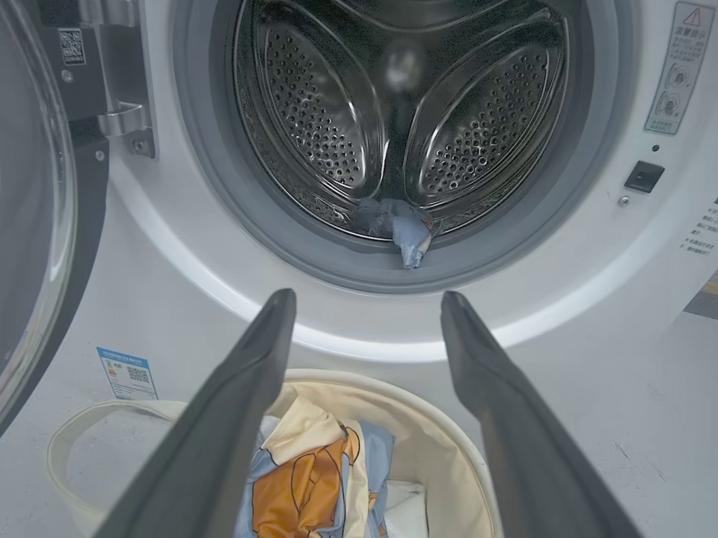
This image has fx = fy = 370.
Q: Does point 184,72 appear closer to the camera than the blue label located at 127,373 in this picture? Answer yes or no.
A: Yes
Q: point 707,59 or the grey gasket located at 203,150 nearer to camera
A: point 707,59
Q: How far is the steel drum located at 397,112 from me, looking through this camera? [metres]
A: 0.557
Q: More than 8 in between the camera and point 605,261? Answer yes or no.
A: Yes
